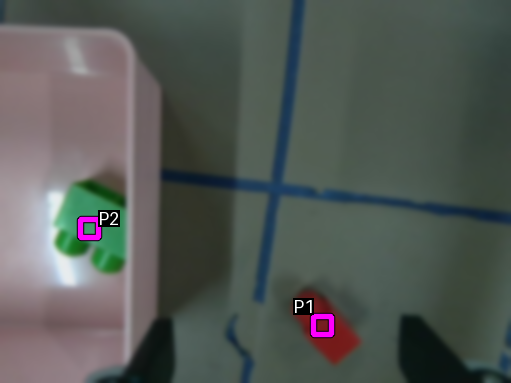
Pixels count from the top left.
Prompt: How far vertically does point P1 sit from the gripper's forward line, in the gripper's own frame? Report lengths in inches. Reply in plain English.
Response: Estimate: 2.6 in down.

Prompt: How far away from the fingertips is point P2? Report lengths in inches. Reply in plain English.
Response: Estimated at 7.4 in.

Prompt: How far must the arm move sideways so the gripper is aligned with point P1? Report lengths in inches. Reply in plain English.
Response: Probably 1.6 in to the right.

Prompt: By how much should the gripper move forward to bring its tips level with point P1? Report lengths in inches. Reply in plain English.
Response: Roughly 5.3 in.

